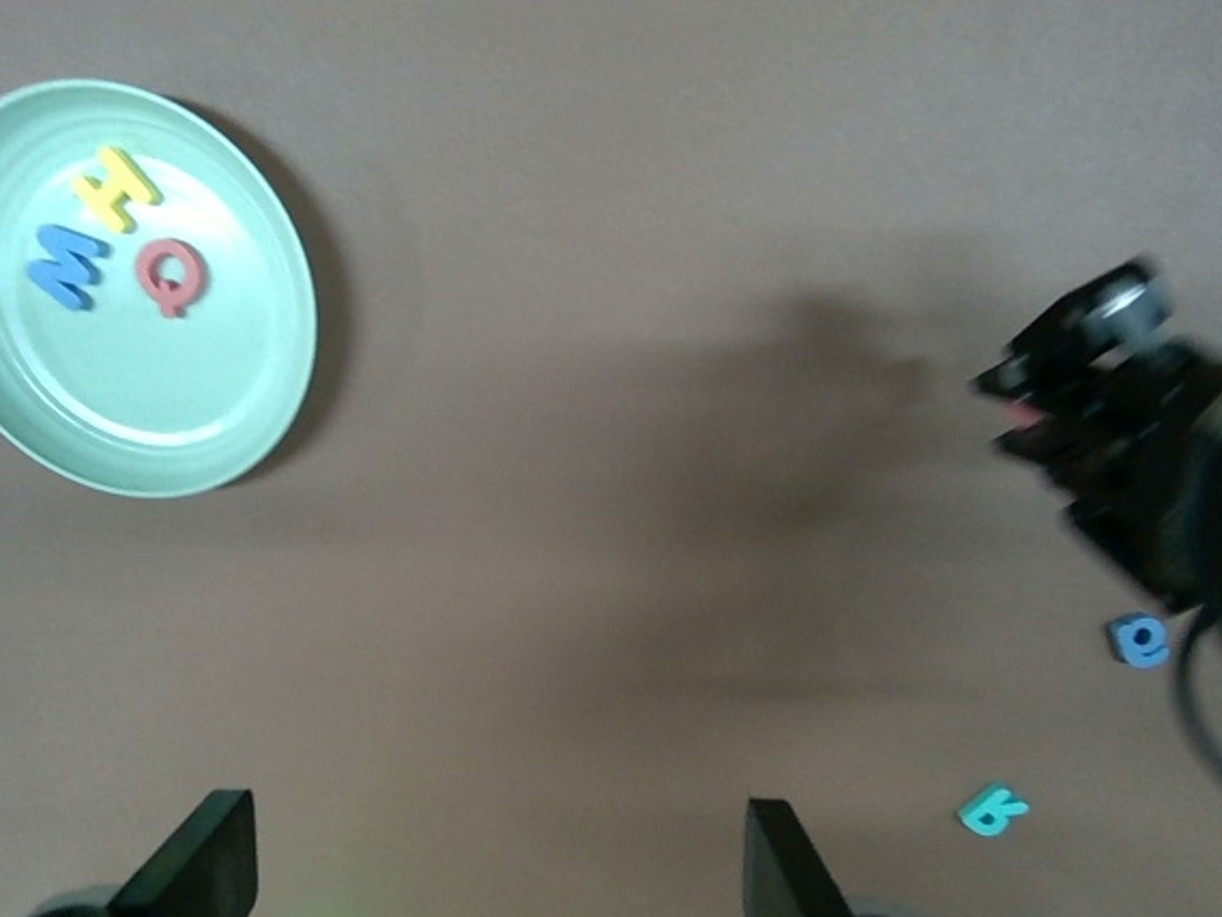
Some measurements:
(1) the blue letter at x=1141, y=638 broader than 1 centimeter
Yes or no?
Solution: Yes
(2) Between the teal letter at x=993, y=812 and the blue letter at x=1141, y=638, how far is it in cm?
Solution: 13.7 centimeters
